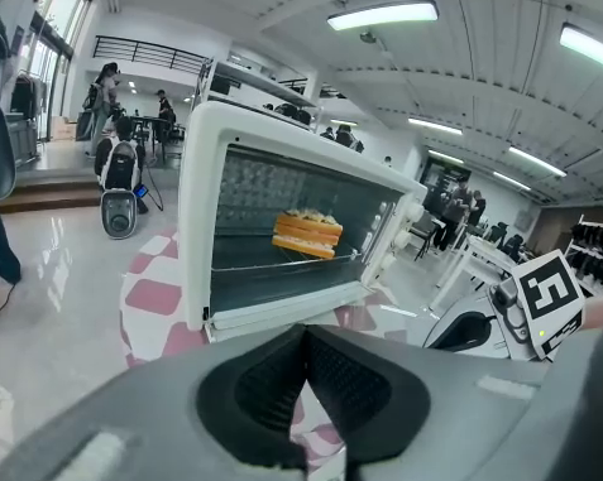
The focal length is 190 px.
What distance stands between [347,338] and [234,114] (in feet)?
0.53

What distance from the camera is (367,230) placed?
393mm

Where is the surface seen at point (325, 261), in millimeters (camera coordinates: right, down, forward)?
(43, 39, 342)

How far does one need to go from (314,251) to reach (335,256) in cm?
5.7

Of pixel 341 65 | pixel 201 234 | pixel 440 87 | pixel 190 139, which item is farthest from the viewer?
pixel 341 65

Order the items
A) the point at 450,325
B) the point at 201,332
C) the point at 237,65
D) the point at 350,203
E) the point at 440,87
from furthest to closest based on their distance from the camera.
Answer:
the point at 440,87, the point at 237,65, the point at 350,203, the point at 201,332, the point at 450,325

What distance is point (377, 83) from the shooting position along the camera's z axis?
2917 millimetres

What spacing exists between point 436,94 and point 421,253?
9.415 ft

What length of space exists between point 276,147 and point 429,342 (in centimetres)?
28.2

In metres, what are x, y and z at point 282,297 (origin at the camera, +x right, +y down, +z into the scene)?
(-0.030, 0.092, 0.301)

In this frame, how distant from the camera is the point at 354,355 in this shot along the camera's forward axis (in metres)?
0.07

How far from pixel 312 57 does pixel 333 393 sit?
4264 mm

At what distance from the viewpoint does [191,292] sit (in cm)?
18.9

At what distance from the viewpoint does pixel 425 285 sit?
6.697 ft

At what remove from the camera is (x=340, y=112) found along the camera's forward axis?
4.36m

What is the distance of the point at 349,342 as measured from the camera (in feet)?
0.28

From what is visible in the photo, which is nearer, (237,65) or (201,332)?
(201,332)

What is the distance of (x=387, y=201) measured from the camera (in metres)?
0.35

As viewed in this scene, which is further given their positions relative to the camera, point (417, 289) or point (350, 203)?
point (417, 289)

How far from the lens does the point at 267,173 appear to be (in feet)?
1.38

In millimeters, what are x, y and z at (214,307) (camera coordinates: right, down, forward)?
(-114, 89, 233)

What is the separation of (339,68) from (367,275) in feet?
14.25

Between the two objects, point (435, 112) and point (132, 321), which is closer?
point (132, 321)
